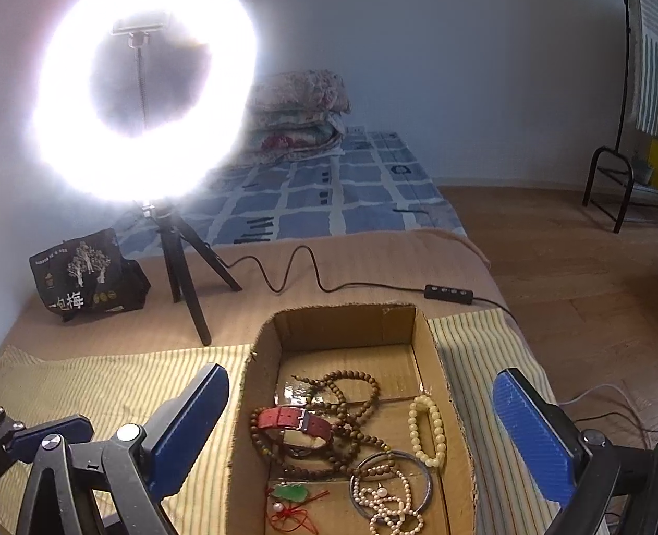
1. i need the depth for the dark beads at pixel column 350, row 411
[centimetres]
30.1 cm.
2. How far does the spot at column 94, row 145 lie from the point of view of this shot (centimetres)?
28.7 cm.
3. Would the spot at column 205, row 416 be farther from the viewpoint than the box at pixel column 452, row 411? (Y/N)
N.
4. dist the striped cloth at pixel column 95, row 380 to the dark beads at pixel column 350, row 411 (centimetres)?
36.6 cm.
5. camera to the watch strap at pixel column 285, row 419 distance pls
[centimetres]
24.4 cm.
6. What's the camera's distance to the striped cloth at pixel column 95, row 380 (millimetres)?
352 mm.
